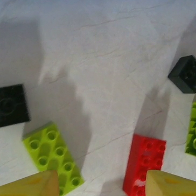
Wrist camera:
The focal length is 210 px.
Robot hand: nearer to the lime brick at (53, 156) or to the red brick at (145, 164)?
the lime brick
